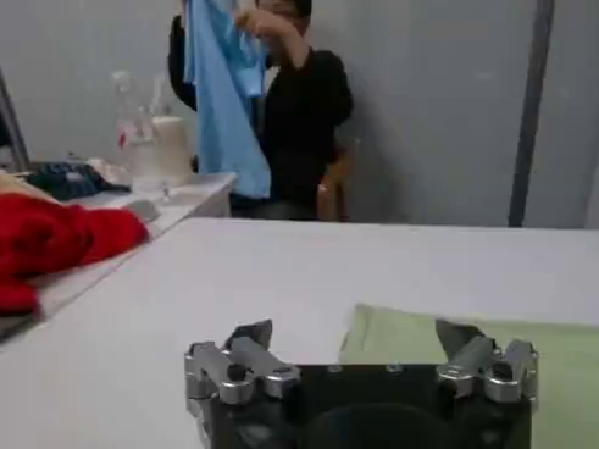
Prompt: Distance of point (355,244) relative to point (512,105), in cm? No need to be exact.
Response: 145 cm

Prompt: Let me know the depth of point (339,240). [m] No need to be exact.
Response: 0.56 m

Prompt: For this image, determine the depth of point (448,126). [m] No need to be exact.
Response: 1.71 m

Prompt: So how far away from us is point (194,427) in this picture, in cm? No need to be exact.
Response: 28 cm

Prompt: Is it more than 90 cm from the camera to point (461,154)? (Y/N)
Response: Y

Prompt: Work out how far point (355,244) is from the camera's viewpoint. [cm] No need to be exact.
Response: 55 cm

